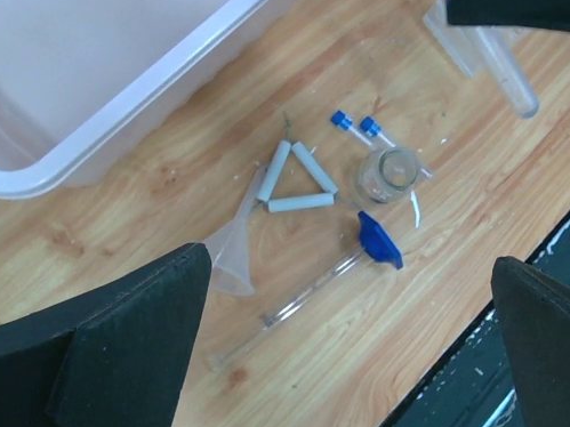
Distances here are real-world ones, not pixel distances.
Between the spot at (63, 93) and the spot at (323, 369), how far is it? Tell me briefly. Estimated: 0.307 metres.
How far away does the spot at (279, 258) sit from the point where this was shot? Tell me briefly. Somewhere near 0.421 metres.
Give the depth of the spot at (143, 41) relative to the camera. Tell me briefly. Around 0.424 metres.
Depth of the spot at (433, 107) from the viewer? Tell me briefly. Its depth is about 0.451 metres.
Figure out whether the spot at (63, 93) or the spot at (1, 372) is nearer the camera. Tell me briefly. The spot at (1, 372) is nearer the lens.
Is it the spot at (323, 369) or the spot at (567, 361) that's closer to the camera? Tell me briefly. It's the spot at (567, 361).
